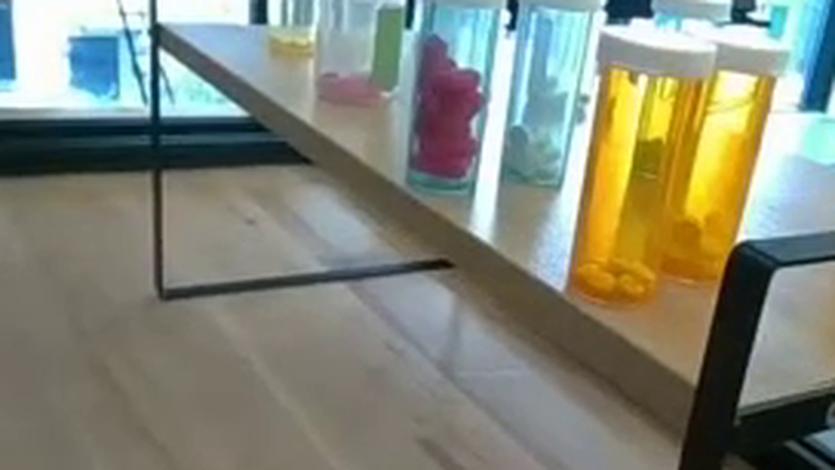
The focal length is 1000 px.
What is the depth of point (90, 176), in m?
0.709
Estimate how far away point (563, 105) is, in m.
0.320
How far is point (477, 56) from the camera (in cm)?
29.9
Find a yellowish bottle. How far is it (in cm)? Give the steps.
Position in the image: (658, 62)
Edges: (624, 302), (658, 31)
Apparent size = sqrt((658 - 624)^2 + (302 - 31)^2) = 273 px
Real size: about 6.3 cm
Depth = focal length * real size / apparent size = 1000 * 6.3 / 273 = 23.1 cm
